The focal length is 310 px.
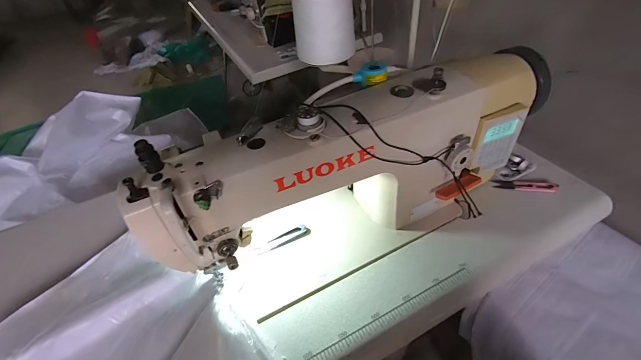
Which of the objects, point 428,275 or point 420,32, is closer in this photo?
point 428,275

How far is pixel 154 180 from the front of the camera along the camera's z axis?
317mm

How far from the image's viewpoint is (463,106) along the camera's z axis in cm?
39.8

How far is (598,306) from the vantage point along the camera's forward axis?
1.890 feet

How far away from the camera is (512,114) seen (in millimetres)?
434

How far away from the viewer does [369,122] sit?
1.176ft

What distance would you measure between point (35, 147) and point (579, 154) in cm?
190.8

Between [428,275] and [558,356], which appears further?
[558,356]

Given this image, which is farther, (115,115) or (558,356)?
(115,115)

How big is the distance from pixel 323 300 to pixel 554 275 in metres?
0.50

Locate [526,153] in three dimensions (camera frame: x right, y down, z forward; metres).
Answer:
(0.412, -0.054, 0.613)

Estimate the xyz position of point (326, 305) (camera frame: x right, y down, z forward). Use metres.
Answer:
(0.008, 0.177, 0.431)

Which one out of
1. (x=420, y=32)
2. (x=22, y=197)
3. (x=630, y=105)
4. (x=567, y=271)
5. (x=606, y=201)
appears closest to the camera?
(x=606, y=201)

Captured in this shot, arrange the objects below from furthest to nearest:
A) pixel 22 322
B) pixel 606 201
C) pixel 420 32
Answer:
pixel 420 32 > pixel 606 201 > pixel 22 322

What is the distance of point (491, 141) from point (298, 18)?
546mm

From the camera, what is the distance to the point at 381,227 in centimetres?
52.1

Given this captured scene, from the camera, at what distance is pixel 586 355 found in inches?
20.36

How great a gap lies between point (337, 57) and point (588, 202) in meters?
0.61

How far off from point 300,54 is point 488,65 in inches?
19.44

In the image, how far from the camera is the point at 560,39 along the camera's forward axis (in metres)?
0.74

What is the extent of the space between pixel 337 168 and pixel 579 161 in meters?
0.95

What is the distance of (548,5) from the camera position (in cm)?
73.2

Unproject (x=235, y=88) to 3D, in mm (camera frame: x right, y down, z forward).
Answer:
(-674, -727, 2436)
